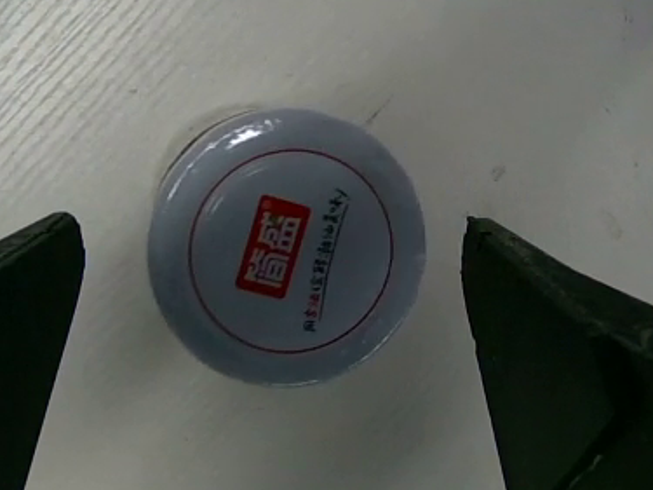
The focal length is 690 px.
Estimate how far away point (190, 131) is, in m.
0.234
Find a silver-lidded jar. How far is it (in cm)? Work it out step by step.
Position in the image: (286, 245)
Edges: (148, 246), (424, 246)
Apparent size = 424 - 148 = 276 px
True size ≈ 6.0 cm
Depth = focal length * true size / apparent size = 690 * 6.0 / 276 = 15.0 cm
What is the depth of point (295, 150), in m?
0.143
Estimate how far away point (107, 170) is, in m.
0.230
